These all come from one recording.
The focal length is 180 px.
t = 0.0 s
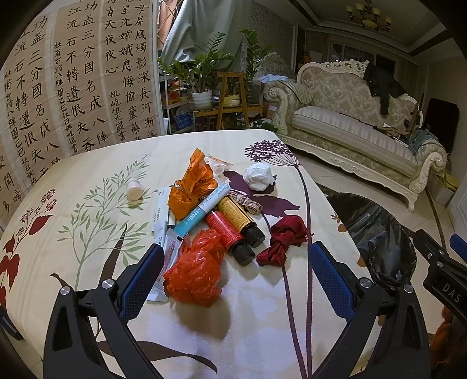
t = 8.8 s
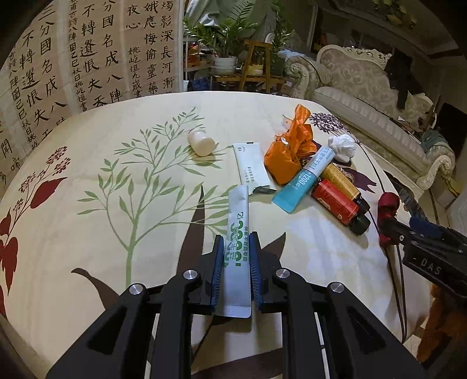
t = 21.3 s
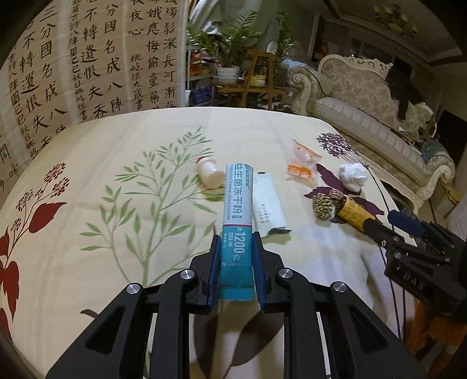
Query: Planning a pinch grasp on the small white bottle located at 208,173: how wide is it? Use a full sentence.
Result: The span of the small white bottle located at 208,173 from edge to edge is 0.9 inches.
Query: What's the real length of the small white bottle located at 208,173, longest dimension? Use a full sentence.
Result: A ruler laid along the small white bottle located at 208,173 would read about 1.6 inches.
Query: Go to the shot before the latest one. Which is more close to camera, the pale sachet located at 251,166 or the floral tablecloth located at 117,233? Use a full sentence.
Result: Of the pale sachet located at 251,166 and the floral tablecloth located at 117,233, nearest the camera position is the floral tablecloth.
